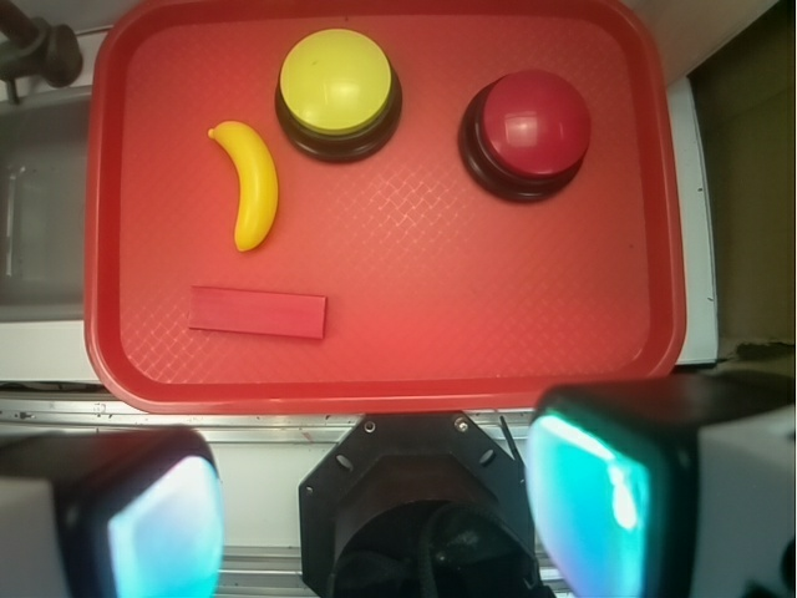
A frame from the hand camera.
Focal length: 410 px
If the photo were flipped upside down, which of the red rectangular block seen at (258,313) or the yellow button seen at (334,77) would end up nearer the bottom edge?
The yellow button
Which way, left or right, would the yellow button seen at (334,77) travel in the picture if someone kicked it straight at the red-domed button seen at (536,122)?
Right
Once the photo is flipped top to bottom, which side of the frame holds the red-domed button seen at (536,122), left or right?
Right
